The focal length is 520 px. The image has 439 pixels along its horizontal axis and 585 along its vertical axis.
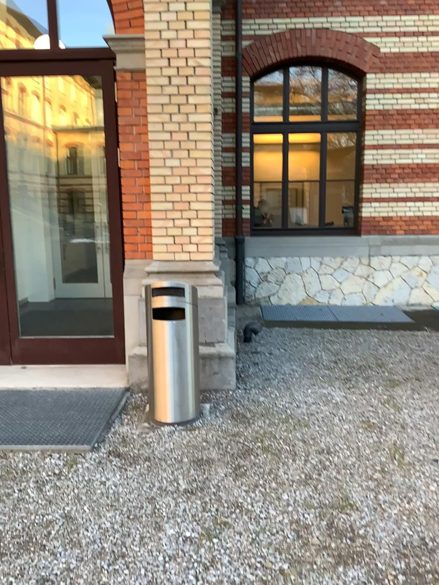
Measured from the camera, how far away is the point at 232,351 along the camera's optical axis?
447 cm

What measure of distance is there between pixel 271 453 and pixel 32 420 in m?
1.72

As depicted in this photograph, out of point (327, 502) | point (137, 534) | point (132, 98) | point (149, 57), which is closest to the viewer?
point (137, 534)

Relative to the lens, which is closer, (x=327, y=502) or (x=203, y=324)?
(x=327, y=502)

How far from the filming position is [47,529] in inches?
100

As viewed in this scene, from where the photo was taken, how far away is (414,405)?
13.4 ft

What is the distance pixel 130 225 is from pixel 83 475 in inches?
91.7

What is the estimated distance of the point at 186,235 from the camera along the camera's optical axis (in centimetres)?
433

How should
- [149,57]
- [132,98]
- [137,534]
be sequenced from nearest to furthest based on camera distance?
[137,534] < [149,57] < [132,98]

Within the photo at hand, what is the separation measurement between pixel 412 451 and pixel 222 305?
1.83 meters

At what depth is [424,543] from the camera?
8.01 feet

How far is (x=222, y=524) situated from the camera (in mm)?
2552

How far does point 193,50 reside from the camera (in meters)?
4.09

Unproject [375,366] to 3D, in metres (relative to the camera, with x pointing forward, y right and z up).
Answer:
(4.94, 1.50, -0.71)

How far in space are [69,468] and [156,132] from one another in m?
2.63

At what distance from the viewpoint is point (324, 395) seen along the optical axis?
4.32m

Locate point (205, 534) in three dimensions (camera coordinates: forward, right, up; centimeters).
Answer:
(247, -7, -115)

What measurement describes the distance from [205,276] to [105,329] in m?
1.30

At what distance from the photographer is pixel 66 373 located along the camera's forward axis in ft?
15.7

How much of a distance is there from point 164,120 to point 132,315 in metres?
1.74

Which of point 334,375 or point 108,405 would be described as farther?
point 334,375

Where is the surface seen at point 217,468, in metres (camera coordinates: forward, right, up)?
(3.09, -0.01, -1.05)

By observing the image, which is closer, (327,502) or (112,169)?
(327,502)
